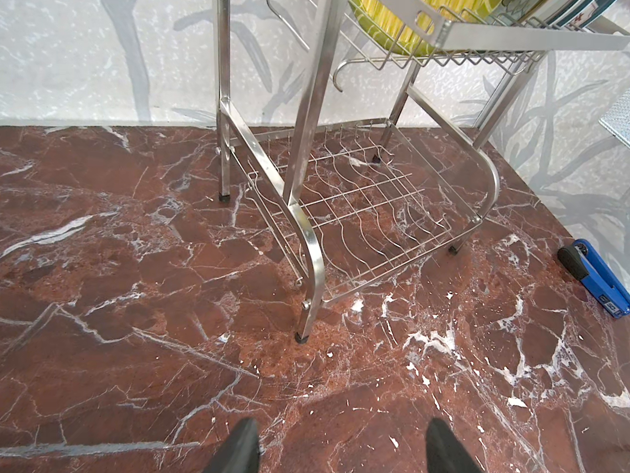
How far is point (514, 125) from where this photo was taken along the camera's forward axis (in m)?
0.81

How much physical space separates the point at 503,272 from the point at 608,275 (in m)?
0.23

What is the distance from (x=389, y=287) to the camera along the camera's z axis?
0.47 m

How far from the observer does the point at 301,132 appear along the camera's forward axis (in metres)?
0.25

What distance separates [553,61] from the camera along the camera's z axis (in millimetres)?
711

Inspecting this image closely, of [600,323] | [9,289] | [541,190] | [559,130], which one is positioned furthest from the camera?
[541,190]

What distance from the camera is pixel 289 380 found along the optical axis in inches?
14.12

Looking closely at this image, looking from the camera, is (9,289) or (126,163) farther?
(126,163)

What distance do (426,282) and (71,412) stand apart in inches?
17.33

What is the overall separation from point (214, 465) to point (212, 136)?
559mm

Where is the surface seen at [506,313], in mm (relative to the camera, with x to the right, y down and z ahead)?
(311, 116, 486)

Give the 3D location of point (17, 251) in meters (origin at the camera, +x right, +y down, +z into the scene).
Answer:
(-0.320, 0.017, 0.387)

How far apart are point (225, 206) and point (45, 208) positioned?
20.4 cm

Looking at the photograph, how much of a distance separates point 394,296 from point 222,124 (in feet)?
1.01

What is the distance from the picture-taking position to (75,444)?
293mm

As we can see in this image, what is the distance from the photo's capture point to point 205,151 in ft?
1.80

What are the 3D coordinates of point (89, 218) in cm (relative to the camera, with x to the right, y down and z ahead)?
(-27.3, -2.0, 43.0)

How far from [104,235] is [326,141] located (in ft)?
1.30

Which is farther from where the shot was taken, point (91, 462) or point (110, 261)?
point (110, 261)

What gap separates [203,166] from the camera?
1.728ft

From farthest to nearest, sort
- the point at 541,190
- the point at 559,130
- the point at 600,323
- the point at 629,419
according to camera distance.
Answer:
the point at 541,190, the point at 559,130, the point at 600,323, the point at 629,419

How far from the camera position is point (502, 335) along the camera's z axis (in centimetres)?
45.6
